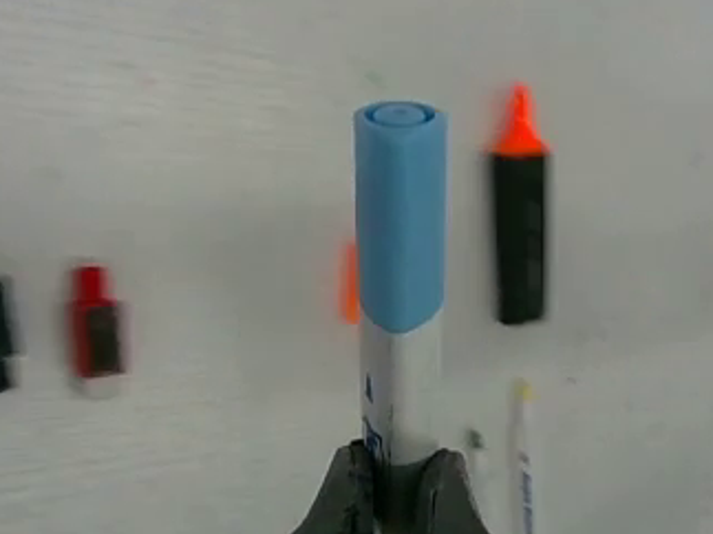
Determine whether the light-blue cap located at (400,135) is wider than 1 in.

No

